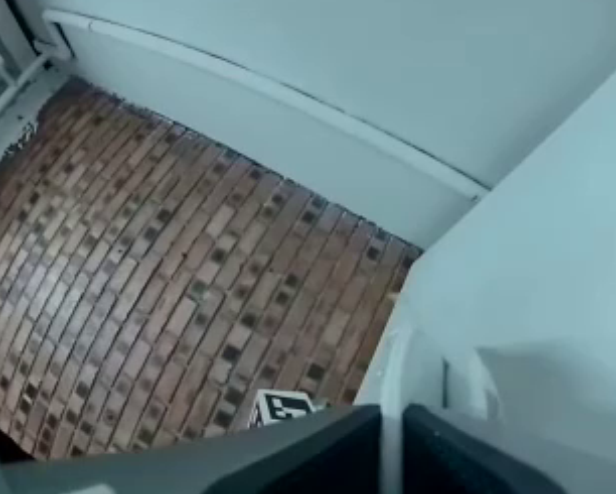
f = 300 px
What's the range from the camera to the point at 353,43?
Answer:
50.5 centimetres
What's the range from the camera to the point at 139,192?
Answer:
107.0 centimetres
What's the range from the camera to the point at 514,83?
Answer:
37.8 centimetres
What's the range from the camera to the point at 464,140?
Answer:
53.4 centimetres
What's the range from the camera to the point at 174,361?
Answer:
88.5 centimetres
What's the range from the camera to the point at 562,257?
Answer:
21.2 centimetres
Tell me if the point at 518,109 is beyond 20 centimetres from the camera.
Answer:
yep
